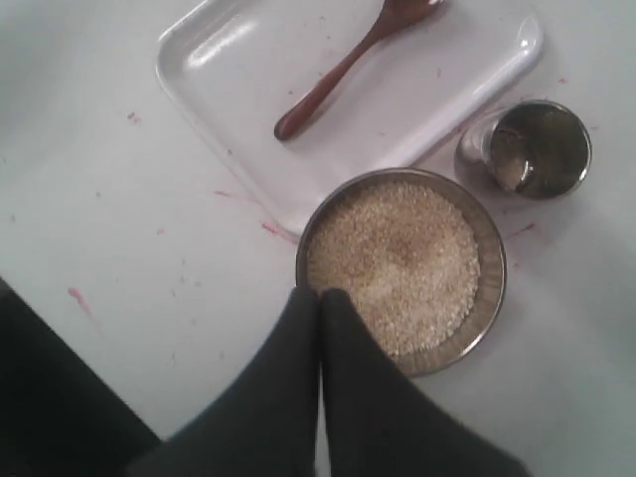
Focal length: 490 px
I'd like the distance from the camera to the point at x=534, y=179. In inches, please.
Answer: I'd say 14.0 in.
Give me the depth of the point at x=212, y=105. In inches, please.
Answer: Close to 15.6 in.
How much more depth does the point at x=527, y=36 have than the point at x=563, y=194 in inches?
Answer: The gap is 3.7 in.
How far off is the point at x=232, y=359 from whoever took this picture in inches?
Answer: Roughly 14.9 in from the viewpoint.
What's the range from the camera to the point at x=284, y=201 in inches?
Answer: Maybe 15.4 in.
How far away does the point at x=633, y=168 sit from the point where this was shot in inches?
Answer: Depth: 16.4 in.
